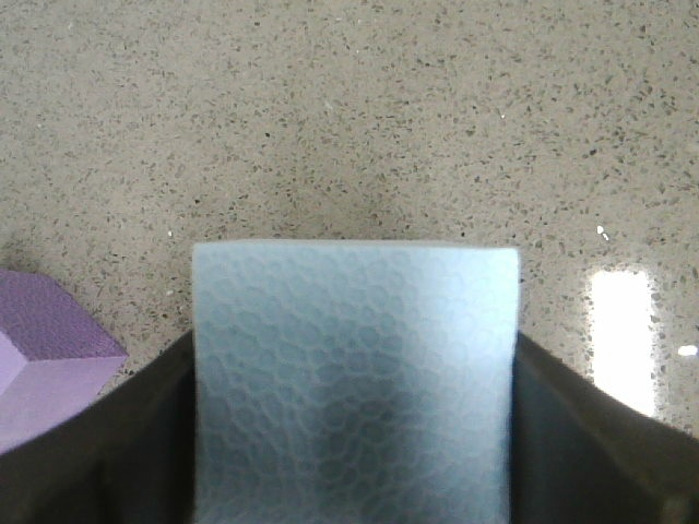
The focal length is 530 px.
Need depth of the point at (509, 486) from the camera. 3.9 inches
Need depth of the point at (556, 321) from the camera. 8.4 inches
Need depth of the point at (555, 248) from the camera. 8.6 inches
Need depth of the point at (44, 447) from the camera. 2.7 inches
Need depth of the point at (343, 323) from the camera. 3.7 inches
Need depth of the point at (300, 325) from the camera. 3.7 inches
